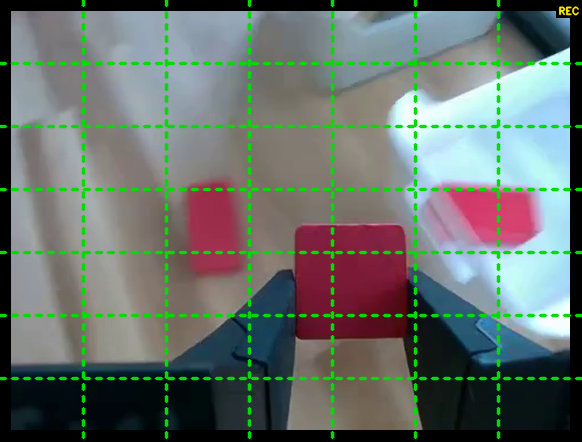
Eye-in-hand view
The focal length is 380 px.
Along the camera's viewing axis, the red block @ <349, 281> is 10 cm out.
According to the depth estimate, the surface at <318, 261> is 10 cm from the camera.
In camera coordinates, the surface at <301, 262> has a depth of 10 cm.
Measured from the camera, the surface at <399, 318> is 9 cm away.
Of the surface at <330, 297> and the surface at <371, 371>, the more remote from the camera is the surface at <371, 371>.
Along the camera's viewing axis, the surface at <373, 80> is 31 cm out.
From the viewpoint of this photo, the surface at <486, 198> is 23 cm away.
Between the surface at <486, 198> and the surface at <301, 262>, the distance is 18 cm.
